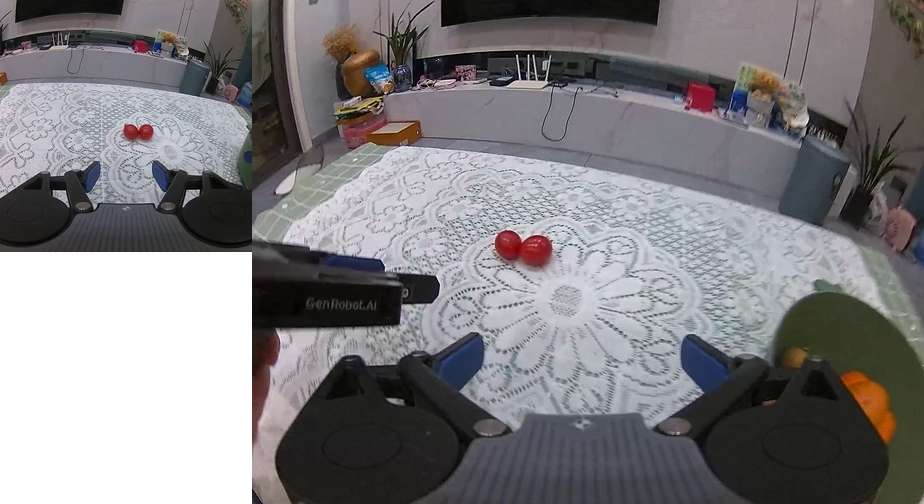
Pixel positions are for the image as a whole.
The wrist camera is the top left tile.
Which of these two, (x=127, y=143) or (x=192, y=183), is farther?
(x=127, y=143)

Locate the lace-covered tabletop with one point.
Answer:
(47,126)

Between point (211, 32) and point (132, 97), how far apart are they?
189.2 cm

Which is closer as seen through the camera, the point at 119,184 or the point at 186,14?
the point at 119,184

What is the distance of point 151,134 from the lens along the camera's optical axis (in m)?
0.283

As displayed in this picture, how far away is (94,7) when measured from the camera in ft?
3.523

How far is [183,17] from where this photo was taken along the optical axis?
126.9cm

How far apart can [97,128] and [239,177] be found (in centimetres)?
34.6

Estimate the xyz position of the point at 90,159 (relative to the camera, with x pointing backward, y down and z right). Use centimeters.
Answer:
(-23.6, 5.7, -6.0)

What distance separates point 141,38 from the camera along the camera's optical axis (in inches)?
58.43

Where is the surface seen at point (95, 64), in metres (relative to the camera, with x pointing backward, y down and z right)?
(-1.365, -0.626, -0.309)

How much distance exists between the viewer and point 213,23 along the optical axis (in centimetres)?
129.2

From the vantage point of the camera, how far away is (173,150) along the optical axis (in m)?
0.281

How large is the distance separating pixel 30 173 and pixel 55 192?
5.8 cm

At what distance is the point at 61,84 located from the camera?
42.3cm

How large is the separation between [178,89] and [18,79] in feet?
6.252

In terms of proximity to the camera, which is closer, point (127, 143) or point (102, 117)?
point (127, 143)

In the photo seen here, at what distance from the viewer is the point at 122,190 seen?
203 mm
